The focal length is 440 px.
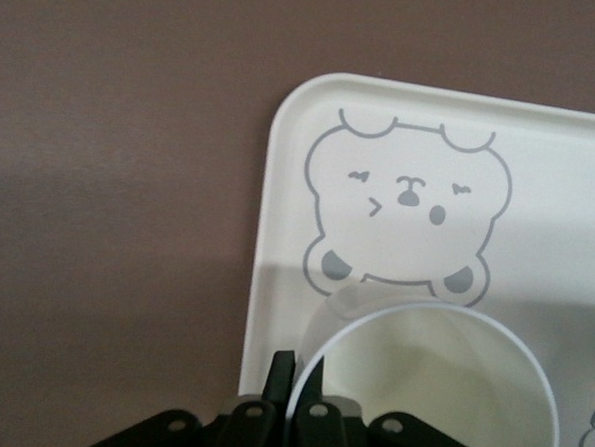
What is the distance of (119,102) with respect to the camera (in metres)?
0.21

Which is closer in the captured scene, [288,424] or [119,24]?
[288,424]

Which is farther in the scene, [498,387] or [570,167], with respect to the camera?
[570,167]

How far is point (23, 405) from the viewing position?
0.22 metres

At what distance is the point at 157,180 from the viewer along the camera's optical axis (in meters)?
0.21

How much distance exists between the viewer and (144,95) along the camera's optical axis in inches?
8.37

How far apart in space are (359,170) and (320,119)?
0.03m

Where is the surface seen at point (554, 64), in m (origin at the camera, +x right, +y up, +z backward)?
(0.130, 0.080, -0.216)

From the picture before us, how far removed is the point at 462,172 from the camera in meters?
0.21

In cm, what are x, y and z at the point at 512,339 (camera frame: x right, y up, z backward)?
(7.8, -4.2, -15.6)

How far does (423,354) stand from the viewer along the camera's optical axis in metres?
0.21

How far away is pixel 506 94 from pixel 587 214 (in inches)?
2.93

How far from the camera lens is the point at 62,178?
0.21 m

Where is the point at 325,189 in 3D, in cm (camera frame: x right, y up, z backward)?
(1.4, 1.6, -21.3)

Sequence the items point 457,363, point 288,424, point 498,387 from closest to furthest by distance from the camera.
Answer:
point 288,424 → point 498,387 → point 457,363

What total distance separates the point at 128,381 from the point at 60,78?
146 mm

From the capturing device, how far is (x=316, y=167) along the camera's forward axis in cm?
21.2

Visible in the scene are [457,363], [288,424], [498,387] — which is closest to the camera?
[288,424]

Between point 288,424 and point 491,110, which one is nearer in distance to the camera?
point 288,424

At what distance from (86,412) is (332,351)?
12.2 centimetres

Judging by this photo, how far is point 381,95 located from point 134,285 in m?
0.15

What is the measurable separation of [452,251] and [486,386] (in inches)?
2.58

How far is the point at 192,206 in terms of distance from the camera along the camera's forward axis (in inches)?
8.48
